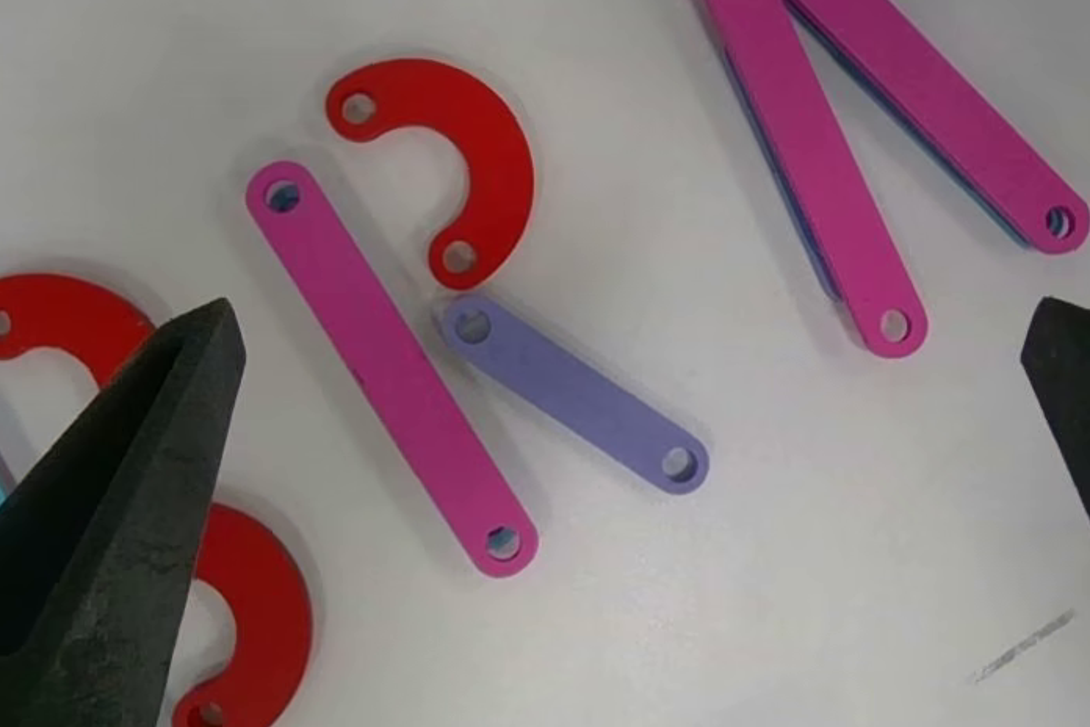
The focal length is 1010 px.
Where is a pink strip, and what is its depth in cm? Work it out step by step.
Pixel: (292, 207)
Opposite edges: (264, 167), (519, 571)
Apparent span = sqrt((519 - 264)^2 + (571 - 167)^2) = 478 px
Real span: about 13.1 cm
Depth = focal length * real span / apparent span = 1010 * 13.1 / 478 = 27.7 cm
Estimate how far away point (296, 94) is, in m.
0.286
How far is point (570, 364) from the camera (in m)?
0.288
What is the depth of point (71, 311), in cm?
27.3
